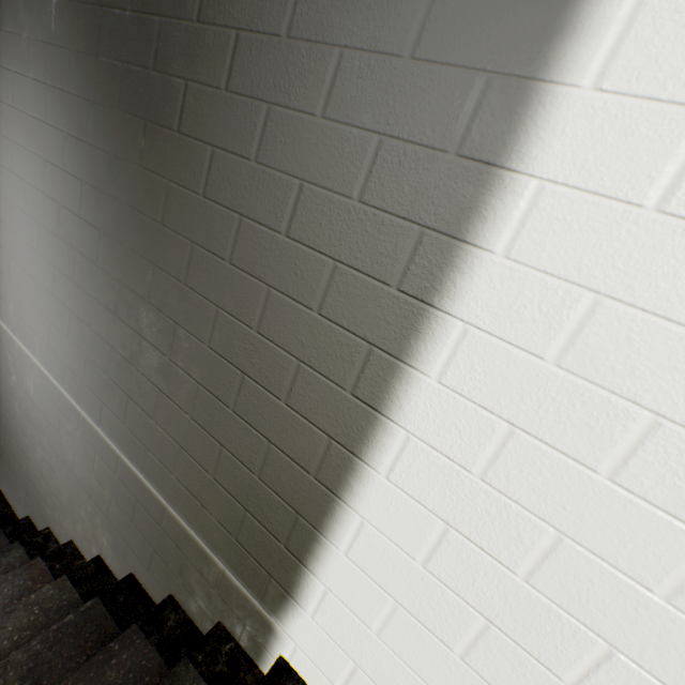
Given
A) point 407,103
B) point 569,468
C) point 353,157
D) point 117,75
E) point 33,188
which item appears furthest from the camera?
point 33,188

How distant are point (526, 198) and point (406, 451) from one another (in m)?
0.68

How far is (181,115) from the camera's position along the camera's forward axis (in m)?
1.21

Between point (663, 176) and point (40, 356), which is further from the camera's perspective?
point (40, 356)

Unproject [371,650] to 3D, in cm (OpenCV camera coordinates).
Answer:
(9, 99, 110)

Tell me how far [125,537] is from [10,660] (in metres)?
0.54

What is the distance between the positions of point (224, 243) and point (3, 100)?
188 cm

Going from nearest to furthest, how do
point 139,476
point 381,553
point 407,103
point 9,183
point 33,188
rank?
1. point 407,103
2. point 381,553
3. point 139,476
4. point 33,188
5. point 9,183

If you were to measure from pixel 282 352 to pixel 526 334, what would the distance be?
2.32ft

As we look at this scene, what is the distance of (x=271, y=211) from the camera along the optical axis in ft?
3.51

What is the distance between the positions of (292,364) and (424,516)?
0.59m

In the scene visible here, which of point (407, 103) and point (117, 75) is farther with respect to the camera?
point (117, 75)

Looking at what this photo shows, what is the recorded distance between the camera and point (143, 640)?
1.48 m

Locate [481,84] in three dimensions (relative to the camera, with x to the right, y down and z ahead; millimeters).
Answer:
(301, -562, 745)

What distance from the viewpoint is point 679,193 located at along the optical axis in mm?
614

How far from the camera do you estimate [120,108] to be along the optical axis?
4.53 feet

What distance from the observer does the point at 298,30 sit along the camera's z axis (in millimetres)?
945

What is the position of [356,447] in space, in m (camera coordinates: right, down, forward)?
(0.04, 0.32, 1.03)

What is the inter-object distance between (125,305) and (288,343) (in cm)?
93

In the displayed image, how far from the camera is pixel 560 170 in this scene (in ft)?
2.28

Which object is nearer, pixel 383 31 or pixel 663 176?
pixel 663 176

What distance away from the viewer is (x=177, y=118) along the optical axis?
4.02 feet

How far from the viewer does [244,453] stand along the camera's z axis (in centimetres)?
128
